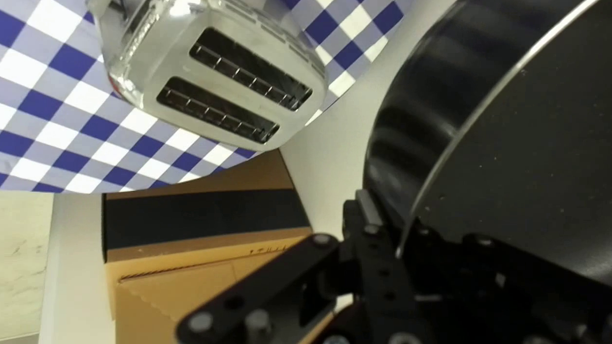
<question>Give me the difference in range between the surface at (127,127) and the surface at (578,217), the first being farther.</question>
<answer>Around 36.8 cm.</answer>
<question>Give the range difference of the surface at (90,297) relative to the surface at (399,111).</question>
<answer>Around 90.6 cm.</answer>
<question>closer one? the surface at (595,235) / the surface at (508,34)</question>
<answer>The surface at (508,34).</answer>
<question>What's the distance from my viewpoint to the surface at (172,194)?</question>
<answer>Around 97.7 cm.</answer>
